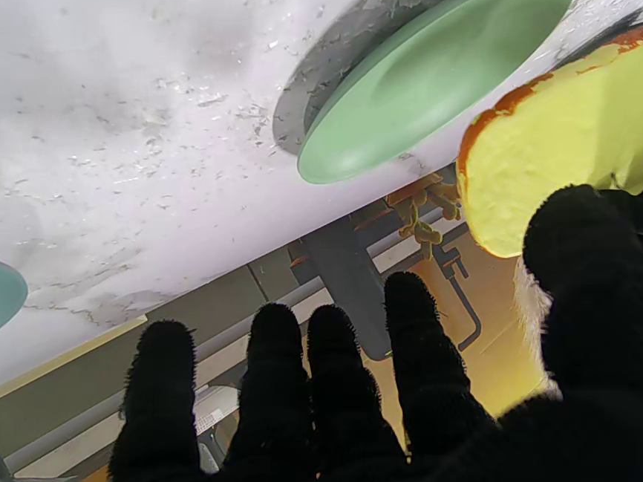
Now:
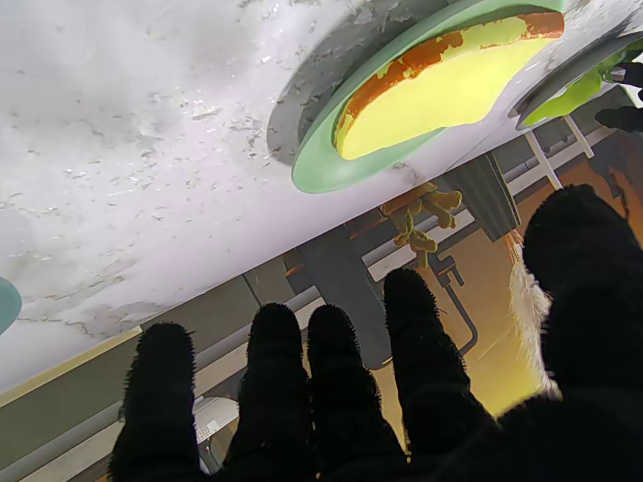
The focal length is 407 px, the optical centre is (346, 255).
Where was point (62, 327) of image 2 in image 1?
[68, 315]
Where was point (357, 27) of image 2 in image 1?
[366, 13]
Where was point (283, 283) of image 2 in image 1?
[287, 274]
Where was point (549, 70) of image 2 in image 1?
[558, 59]
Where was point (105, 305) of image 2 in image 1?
[111, 294]
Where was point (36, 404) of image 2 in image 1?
[43, 391]
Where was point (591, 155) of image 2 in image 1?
hidden
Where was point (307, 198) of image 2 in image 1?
[312, 188]
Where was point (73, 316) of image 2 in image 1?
[79, 304]
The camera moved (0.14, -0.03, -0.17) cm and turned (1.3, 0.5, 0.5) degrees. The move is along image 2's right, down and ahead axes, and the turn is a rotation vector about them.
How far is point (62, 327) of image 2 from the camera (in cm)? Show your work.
Match in image 1: (68, 315)
Lens distortion: small
With the camera's turn undone = (68, 315) rotated by (-1.3, -0.5, -0.5) degrees = (62, 327)
Disparity in x = 62 - 62 = 0 px, too small to triangulate
Estimated depth ≈ 32.1 cm
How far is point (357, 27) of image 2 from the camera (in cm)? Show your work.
Match in image 1: (366, 13)
Lens distortion: small
With the camera's turn undone = (366, 13) rotated by (-1.3, -0.5, -0.5) degrees = (360, 25)
Disparity in x = 360 - 357 = 3 px, too small to triangulate
Estimated depth ≈ 17.1 cm
